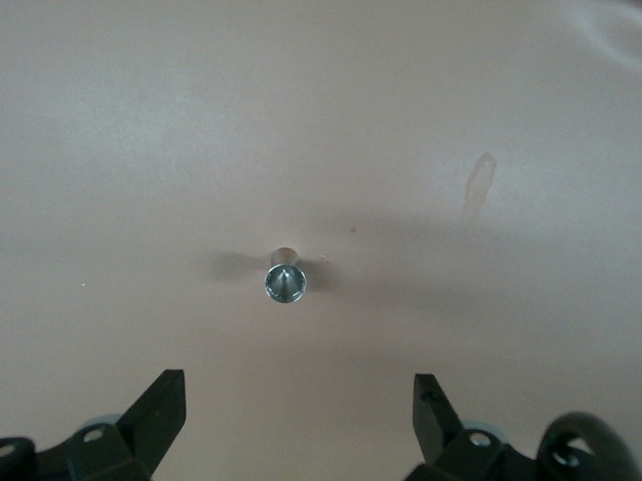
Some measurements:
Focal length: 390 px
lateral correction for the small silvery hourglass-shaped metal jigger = left: 0.035 meters
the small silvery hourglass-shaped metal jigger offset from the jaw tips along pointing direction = 0.300 meters
